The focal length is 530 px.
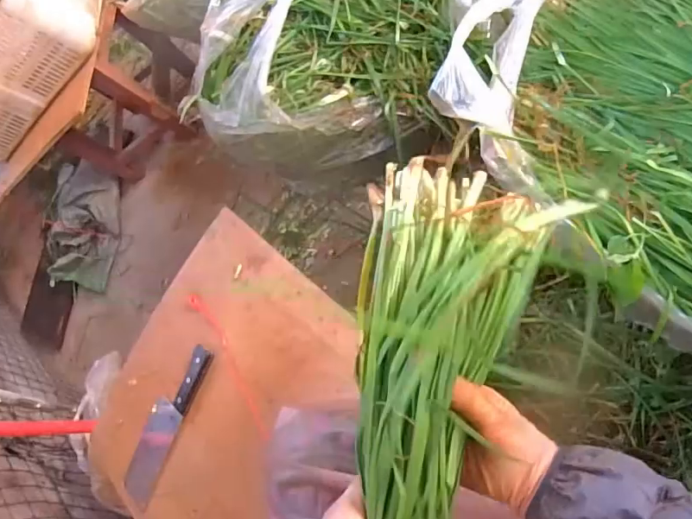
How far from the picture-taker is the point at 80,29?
90.0 centimetres

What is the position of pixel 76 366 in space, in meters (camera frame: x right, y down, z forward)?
(-0.719, 0.243, 1.243)

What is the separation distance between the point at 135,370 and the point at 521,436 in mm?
630

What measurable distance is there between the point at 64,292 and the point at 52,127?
23.24 inches

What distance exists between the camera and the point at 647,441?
0.578m

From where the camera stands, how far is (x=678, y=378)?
57.8 centimetres

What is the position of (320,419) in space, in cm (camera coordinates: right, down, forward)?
(-2.6, 14.3, 46.7)

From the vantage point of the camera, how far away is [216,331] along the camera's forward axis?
2.291 ft

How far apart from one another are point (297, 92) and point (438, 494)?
560mm

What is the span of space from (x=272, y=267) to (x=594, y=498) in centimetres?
50.6

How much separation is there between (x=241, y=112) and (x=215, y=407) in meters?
0.380

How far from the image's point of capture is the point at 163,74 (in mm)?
1258

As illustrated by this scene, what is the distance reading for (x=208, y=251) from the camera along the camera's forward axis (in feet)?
2.464

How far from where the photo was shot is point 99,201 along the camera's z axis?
1329mm

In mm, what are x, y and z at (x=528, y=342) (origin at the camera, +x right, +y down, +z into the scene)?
(255, 114, 705)

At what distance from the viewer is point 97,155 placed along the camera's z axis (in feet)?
4.280

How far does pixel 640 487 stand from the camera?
272 millimetres
